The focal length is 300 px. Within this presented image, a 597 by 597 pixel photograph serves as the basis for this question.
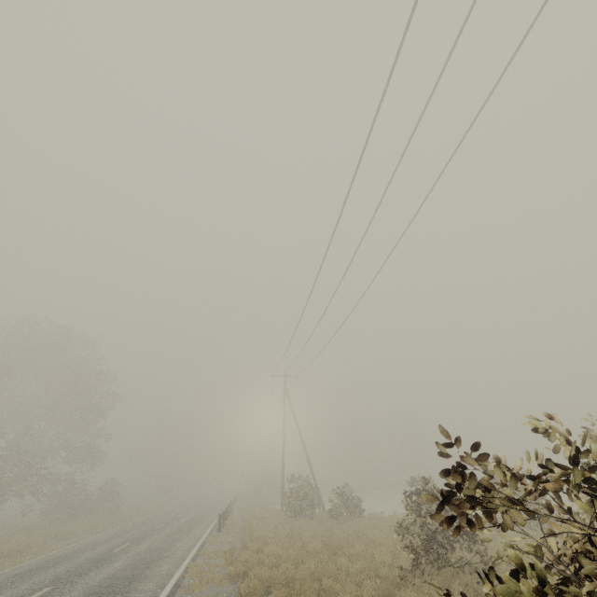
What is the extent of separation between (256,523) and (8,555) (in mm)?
13279

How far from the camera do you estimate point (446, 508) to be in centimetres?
887

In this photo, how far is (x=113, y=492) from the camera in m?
33.1

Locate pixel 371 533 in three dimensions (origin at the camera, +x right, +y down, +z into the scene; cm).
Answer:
(330, 1059, 1347)

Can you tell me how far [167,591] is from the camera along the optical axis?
28.2 ft

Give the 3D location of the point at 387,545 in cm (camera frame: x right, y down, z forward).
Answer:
(351, 973, 1177)

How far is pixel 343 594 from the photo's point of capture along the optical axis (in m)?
7.78

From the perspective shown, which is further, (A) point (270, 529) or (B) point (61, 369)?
(B) point (61, 369)

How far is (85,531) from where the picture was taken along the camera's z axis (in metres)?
22.8

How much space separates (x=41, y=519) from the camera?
29.7 m

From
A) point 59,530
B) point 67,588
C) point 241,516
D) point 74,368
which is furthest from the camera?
point 74,368

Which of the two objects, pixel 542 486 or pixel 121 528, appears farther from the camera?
pixel 121 528

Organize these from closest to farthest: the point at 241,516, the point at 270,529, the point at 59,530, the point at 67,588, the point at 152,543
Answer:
the point at 67,588, the point at 152,543, the point at 270,529, the point at 59,530, the point at 241,516

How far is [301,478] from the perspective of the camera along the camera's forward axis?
23781 mm

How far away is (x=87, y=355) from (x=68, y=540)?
22.2 metres

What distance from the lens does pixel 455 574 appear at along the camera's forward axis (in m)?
8.04

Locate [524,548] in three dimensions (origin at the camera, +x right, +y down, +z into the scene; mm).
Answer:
(2256, 2498, 2977)

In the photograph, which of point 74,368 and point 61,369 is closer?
point 61,369
